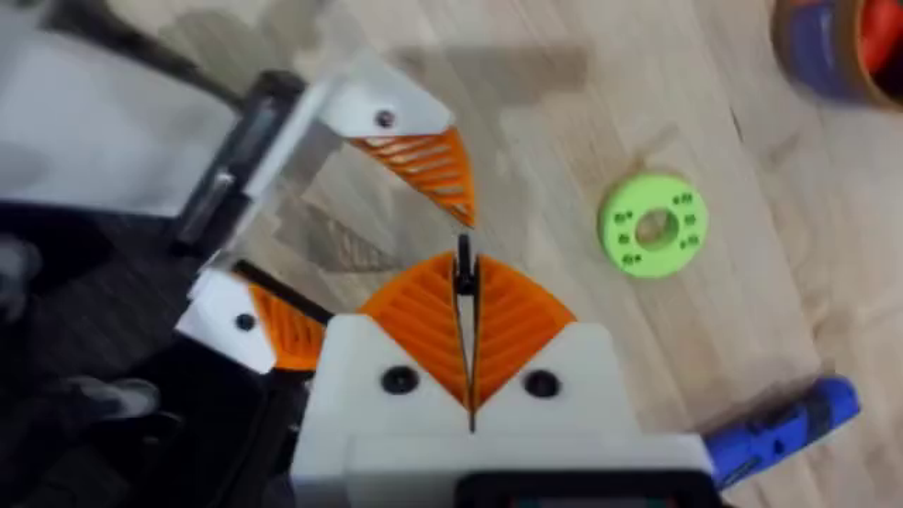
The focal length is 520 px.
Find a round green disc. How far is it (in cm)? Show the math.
Position in the image: (653, 195)
Edges: (614, 263), (690, 187)
Apparent span = √((690 - 614)² + (263 - 187)²) = 107 px
Physical span ≈ 8.7 cm
Distance = focal length · physical span / apparent span = 520 · 8.7 / 107 = 42.3 cm
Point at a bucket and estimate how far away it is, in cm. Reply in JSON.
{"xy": [816, 30], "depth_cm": 35.2}
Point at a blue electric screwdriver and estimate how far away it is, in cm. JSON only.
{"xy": [756, 442], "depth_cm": 49.6}
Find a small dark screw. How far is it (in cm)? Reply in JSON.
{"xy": [400, 378], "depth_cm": 14.1}
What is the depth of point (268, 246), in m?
0.443
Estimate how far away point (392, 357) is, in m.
0.148
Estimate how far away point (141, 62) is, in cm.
17.8
